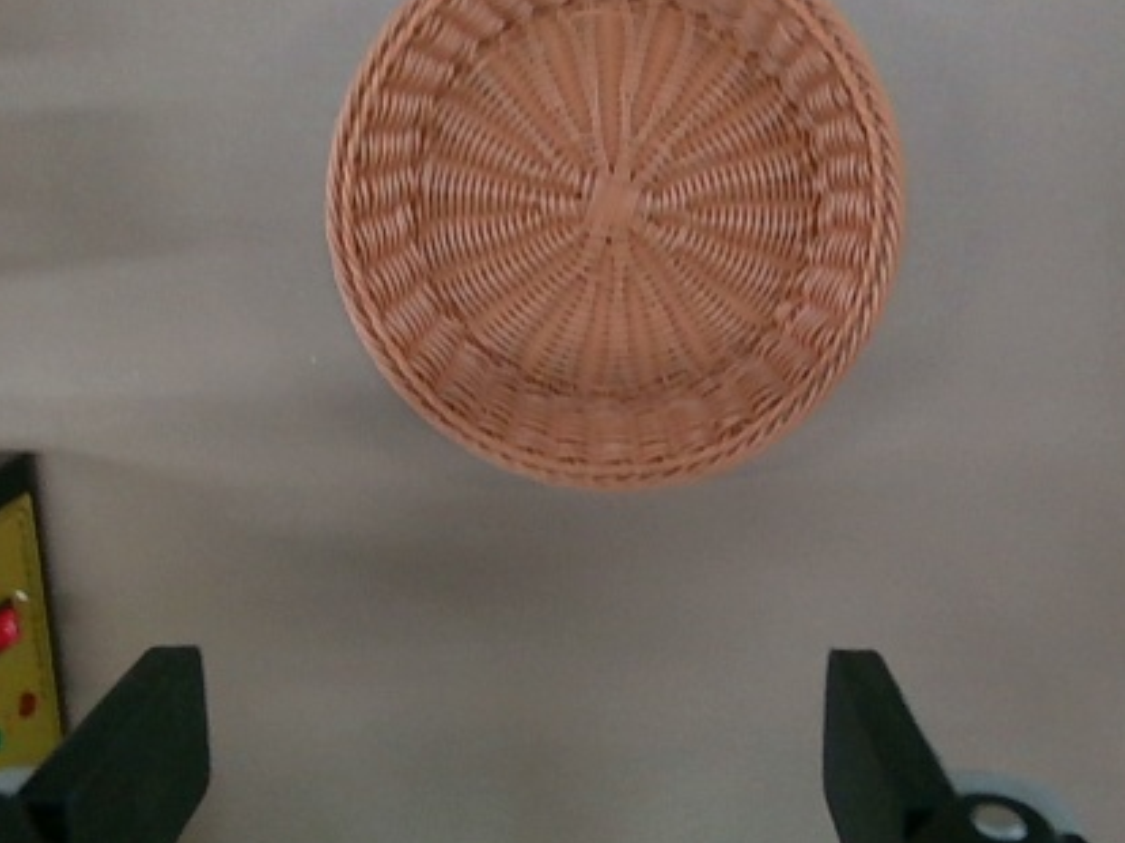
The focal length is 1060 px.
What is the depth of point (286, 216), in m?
0.594
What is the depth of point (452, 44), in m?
0.548
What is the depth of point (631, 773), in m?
0.655
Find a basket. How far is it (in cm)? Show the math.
Pixel: (615, 161)
Edges: (330, 198), (900, 198)
Size in pixels = 900 − 330 = 570 px
Physical size ≈ 28.9 cm
Distance = focal length × physical size / size in pixels = 1060 × 28.9 / 570 = 53.7 cm
